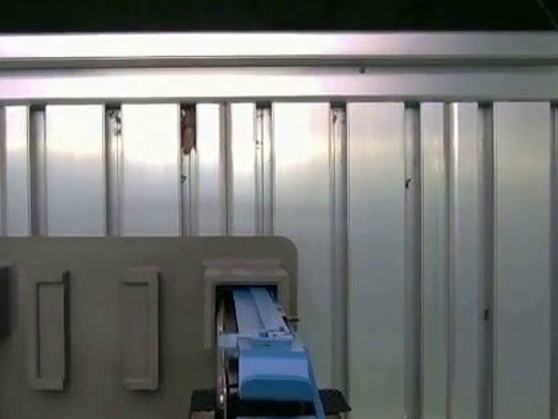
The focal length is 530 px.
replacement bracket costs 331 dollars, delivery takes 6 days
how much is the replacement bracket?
the replacement bracket costs 331 dollars.
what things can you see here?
ridged metal panel, flat plate with raised frames, mechanical part
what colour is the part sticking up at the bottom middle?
light blue
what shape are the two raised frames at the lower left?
tall narrow rectangles
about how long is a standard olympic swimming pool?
50 metres
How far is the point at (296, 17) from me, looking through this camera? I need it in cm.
112.6
